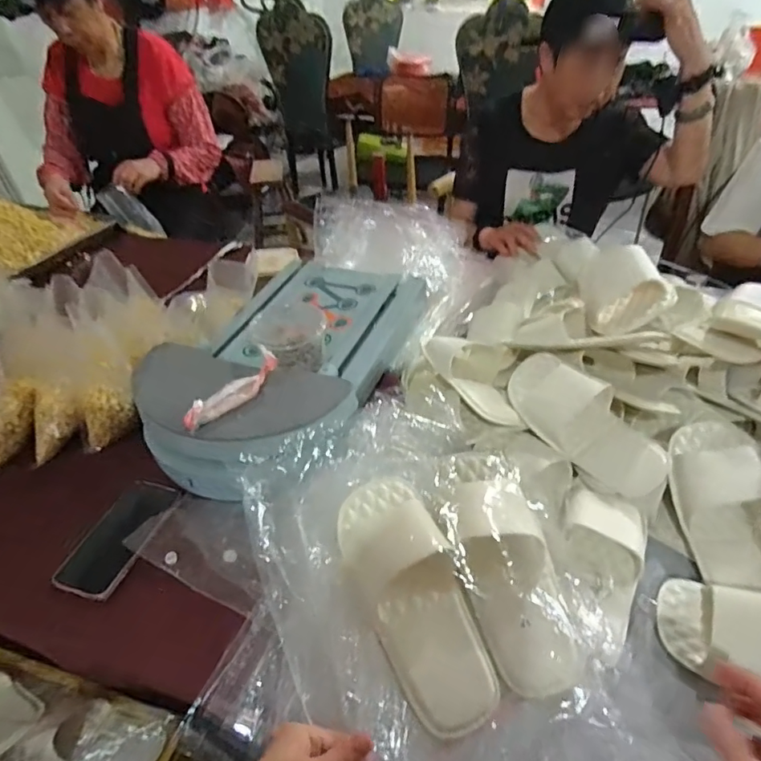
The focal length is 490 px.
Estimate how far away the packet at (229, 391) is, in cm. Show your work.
Opposite edges: (186, 429), (276, 357)
Actual size across the line of sight ≈ 15.0 cm
Size in pixels = √((276 − 186)² + (429 − 357)²) = 115 px
Depth = focal length × actual size ÷ size in pixels = 490 × 15.0 ÷ 115 = 63.9 cm
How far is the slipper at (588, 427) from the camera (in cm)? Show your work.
Opposite edges: (519, 363), (662, 491)
Actual size across the line of sight ≈ 24.8 cm
Size in pixels = √((662 − 519)² + (491 − 363)²) = 192 px
Depth = focal length × actual size ÷ size in pixels = 490 × 24.8 ÷ 192 = 63.3 cm
